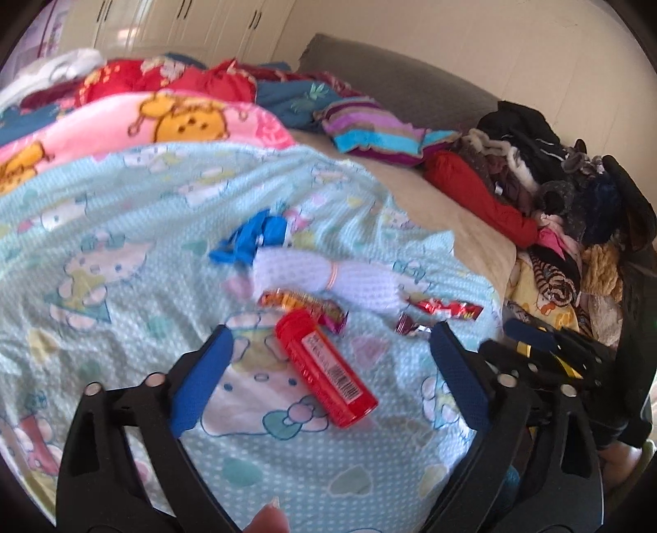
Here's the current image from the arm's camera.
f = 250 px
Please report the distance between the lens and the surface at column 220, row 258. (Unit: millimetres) About 230 millimetres.
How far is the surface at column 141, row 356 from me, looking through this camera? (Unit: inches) About 5.5 inches.
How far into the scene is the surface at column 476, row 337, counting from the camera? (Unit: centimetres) About 28.0 centimetres.
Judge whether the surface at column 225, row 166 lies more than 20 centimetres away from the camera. Yes.
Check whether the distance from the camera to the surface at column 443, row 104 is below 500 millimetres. No.
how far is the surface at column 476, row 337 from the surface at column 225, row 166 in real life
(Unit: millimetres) About 449 millimetres.
